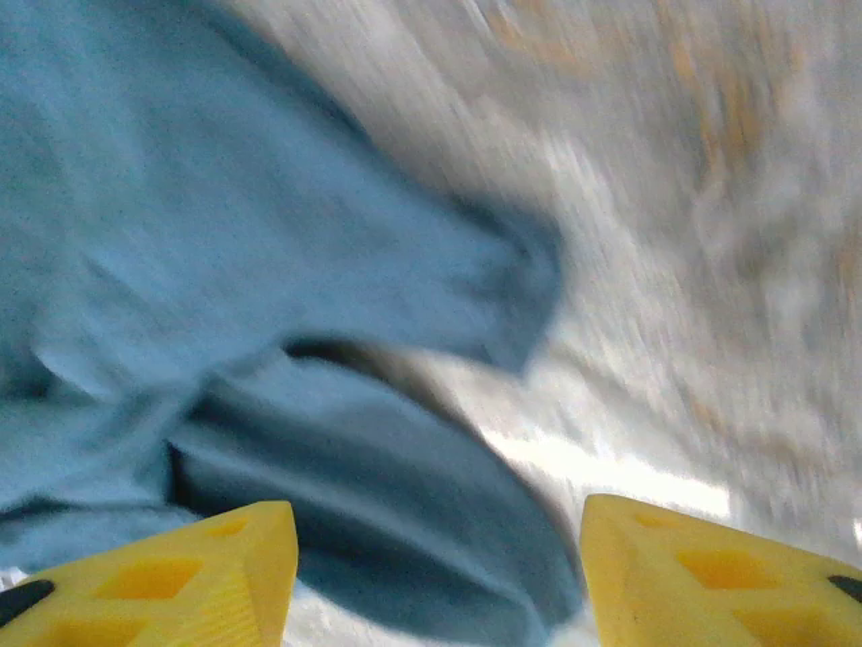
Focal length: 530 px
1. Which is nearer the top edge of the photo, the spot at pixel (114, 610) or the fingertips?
The fingertips.
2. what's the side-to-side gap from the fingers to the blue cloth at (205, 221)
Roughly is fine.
Left 7cm.
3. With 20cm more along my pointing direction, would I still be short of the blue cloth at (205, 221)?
No.
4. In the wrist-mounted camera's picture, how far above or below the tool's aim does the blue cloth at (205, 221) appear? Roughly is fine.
Up 3cm.
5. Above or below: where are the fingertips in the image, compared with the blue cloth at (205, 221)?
Below.
